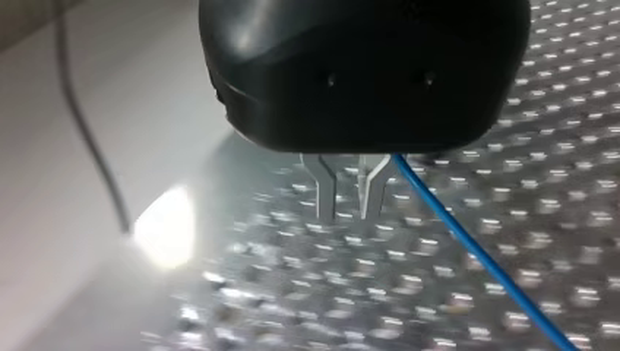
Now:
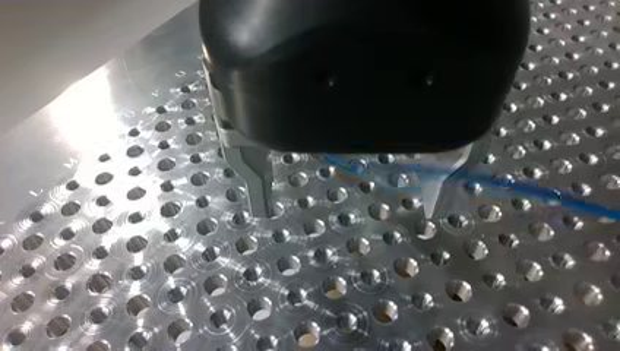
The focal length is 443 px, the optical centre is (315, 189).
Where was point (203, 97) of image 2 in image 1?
hidden
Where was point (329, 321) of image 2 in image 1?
out of view
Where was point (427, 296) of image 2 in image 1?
out of view
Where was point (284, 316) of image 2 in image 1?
out of view
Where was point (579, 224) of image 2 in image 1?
out of view
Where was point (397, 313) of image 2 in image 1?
out of view
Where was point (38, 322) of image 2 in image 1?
out of view
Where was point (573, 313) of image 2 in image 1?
out of view
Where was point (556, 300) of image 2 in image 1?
out of view
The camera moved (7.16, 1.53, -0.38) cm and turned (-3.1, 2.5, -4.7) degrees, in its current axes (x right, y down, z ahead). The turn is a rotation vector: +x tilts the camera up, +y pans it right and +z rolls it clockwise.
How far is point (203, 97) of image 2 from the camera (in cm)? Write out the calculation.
In image 1: hidden, so can't triangulate
Depth by eye ≈ 24.4 cm
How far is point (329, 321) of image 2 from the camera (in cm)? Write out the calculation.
In image 1: out of view, so can't triangulate
Depth by eye ≈ 15.7 cm
